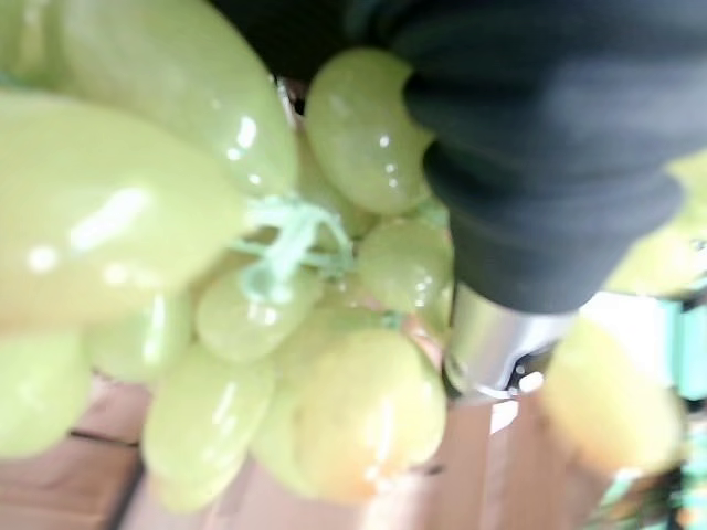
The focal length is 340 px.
How far is pixel (x=488, y=194) from where the picture was taken?
a. 7 cm
b. 3 cm
a.
Could you figure out which of pixel (x=417, y=273) and pixel (x=566, y=433) is farther away?
a. pixel (x=417, y=273)
b. pixel (x=566, y=433)
b.
Pixel (x=56, y=347) — depth?
a. 31 cm
b. 16 cm
c. 4 cm
d. 9 cm
d.
What's the depth to pixel (x=657, y=229)?
a. 7 cm
b. 4 cm
c. 3 cm
a.
Is pixel (x=386, y=421) less than 20 cm from the camera?
a. Yes
b. No
a.
What's the camera depth reading for pixel (x=450, y=166)?
a. 11 cm
b. 7 cm
b.
Measure pixel (x=417, y=273) to pixel (x=566, y=433), straight line.
a. 14 cm
b. 9 cm
c. 34 cm
d. 22 cm
b.
